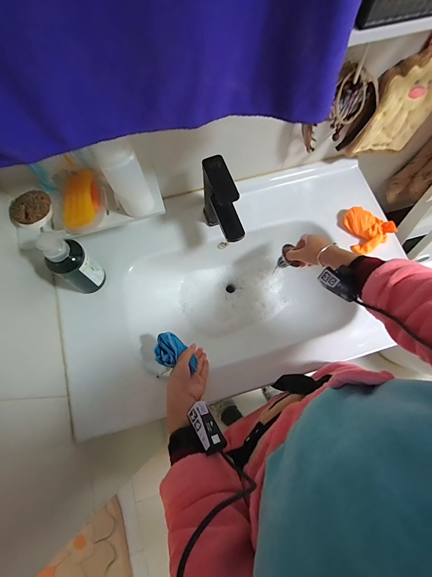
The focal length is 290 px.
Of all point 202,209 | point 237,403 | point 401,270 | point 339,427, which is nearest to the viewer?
point 339,427

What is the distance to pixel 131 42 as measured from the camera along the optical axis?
0.28 metres

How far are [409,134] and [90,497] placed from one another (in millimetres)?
1000

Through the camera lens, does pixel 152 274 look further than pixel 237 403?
No

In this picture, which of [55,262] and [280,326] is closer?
[55,262]

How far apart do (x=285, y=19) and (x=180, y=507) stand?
0.54 metres

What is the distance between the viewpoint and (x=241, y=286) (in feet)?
2.59

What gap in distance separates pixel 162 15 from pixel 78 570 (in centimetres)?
155.4

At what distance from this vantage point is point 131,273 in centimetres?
68.6

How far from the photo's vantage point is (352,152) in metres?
0.67

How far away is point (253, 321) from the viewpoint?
0.76m

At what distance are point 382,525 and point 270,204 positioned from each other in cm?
70.7

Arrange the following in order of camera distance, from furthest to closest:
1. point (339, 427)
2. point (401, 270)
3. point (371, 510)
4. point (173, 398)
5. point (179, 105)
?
point (173, 398) → point (401, 270) → point (179, 105) → point (339, 427) → point (371, 510)

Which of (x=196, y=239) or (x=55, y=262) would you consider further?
(x=196, y=239)

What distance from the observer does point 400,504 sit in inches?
7.14

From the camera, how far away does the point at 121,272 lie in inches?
26.28

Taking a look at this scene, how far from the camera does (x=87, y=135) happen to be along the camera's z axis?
346 millimetres

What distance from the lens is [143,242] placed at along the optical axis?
2.336ft

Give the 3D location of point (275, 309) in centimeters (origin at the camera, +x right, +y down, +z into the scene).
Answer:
(15.6, 5.5, 75.9)

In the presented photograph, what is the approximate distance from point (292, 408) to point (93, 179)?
53.2cm

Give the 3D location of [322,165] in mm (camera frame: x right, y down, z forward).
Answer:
(271, -312, 738)

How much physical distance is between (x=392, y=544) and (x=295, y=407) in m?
0.22

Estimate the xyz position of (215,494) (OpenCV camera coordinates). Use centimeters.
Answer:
(-0.1, 25.6, 36.0)
